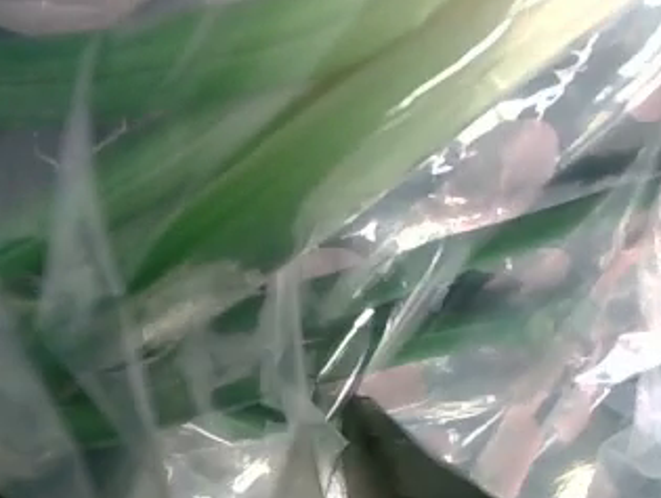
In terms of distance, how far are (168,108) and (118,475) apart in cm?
4.6

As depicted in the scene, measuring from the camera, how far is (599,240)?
17.3 cm

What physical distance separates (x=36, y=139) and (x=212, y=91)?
0.022 meters

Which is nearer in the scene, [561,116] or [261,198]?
[261,198]

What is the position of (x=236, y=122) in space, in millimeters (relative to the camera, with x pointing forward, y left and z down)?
(104, 12, -16)

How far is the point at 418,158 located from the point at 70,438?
6.6 cm

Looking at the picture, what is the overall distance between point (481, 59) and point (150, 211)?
0.168ft

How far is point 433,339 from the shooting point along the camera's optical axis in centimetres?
16.5

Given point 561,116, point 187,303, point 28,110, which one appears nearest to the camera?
point 28,110

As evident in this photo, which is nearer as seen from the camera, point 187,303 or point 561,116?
point 187,303

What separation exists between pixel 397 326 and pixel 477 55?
5.8 cm

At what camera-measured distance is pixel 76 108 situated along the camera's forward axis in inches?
3.73

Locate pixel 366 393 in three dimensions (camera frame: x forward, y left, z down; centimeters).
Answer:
(16.6, -0.7, 3.0)

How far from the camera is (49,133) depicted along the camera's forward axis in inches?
3.75

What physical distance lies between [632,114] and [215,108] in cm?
8.5

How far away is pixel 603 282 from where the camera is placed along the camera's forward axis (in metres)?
0.183

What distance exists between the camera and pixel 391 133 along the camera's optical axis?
117 millimetres

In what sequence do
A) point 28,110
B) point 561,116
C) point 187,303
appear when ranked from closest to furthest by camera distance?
1. point 28,110
2. point 187,303
3. point 561,116

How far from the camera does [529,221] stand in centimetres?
15.8

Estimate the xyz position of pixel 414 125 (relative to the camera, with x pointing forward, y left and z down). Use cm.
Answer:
(11.9, -1.2, -1.7)

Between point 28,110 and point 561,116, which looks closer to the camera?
point 28,110

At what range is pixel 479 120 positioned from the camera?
133 mm

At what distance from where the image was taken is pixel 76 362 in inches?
4.32
